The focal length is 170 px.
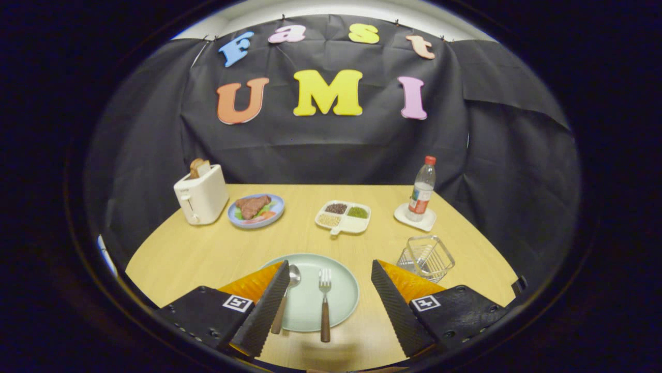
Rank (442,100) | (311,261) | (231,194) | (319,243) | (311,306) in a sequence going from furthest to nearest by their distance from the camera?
(442,100) > (231,194) > (319,243) > (311,261) > (311,306)

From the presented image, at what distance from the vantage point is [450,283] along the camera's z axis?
0.766ft

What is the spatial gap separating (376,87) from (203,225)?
106.5 cm

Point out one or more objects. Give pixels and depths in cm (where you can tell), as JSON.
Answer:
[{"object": "pale green plate", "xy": [339, 289], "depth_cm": 25.9}, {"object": "white toaster", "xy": [201, 196], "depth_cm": 36.7}, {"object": "wire cutlery holder", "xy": [426, 258]}, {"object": "water bottle", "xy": [422, 190]}, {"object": "fork", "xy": [324, 304], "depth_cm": 22.4}, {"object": "spoon", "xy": [285, 298]}]

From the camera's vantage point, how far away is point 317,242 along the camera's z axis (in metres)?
0.404

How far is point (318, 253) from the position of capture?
36.7cm

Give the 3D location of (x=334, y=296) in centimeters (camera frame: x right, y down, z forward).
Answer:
(-0.2, 22.0, 24.4)

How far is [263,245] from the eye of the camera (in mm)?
373

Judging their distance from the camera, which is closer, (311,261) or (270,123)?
(311,261)

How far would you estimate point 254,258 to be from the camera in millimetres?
326

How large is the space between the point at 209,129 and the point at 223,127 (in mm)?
101

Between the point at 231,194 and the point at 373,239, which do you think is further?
the point at 231,194

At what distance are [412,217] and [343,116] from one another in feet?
2.154

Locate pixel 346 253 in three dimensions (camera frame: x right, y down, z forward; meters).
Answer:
(0.026, 0.169, 0.366)

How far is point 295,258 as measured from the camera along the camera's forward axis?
1.040 ft

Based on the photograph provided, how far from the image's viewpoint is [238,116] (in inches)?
27.40

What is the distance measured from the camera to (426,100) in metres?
0.737

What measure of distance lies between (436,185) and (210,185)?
1.170 m
